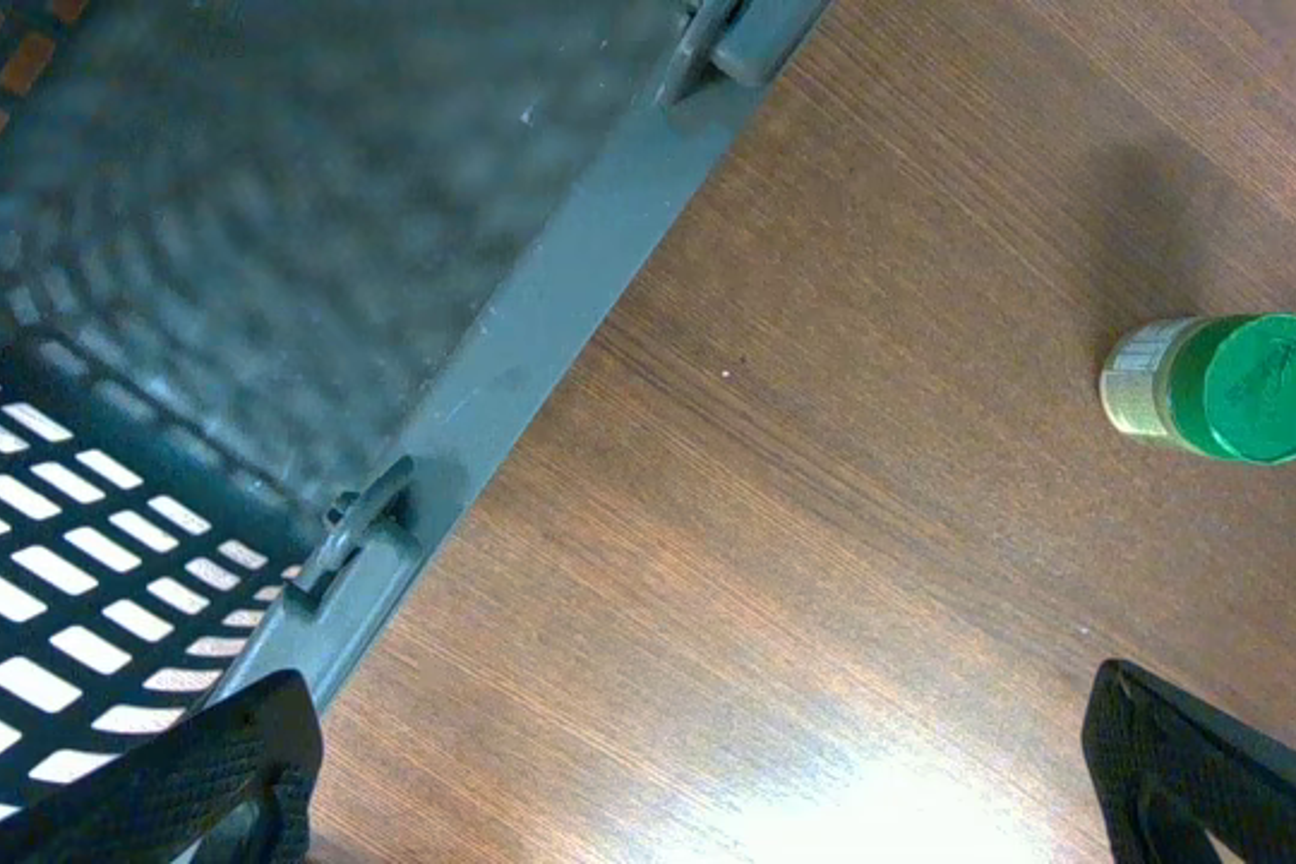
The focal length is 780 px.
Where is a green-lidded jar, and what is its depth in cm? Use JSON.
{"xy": [1220, 385], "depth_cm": 33.7}
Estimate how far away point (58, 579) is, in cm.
27.0
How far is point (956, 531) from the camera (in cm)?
42.3
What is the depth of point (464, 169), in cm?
35.8
